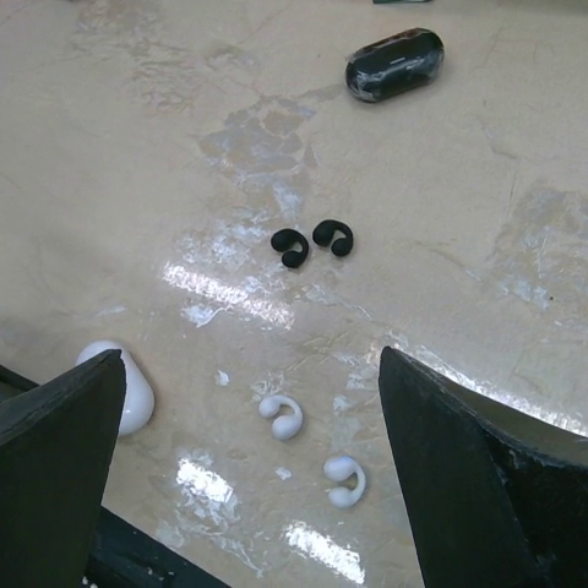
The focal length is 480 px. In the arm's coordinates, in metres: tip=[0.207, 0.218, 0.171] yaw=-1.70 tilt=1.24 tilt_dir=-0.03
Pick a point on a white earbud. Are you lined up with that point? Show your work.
White earbud: at (287, 425)
Where the gripper would land, going straight down: (326, 417)
Error right in the image ≈ -0.022 m
Error up in the image ≈ -0.005 m
Image right, in the arm's axes = (cos(yaw), sin(yaw)) = (cos(-1.70), sin(-1.70)) = (-0.129, -0.992)
Image up, in the arm's axes = (-sin(yaw), cos(yaw)) = (0.992, -0.129)
Move = error right * image right + error up * image up = -0.022 * (-0.129, -0.992) + (-0.005) * (0.992, -0.129) = (-0.002, 0.022) m
New position = tip + move = (0.207, 0.218) + (-0.002, 0.022) = (0.205, 0.240) m
Distance to move = sqrt((-0.002)^2 + 0.022^2) = 0.022 m
Lined up (within 0.02 m)? 0.022 >= 0.02, so no
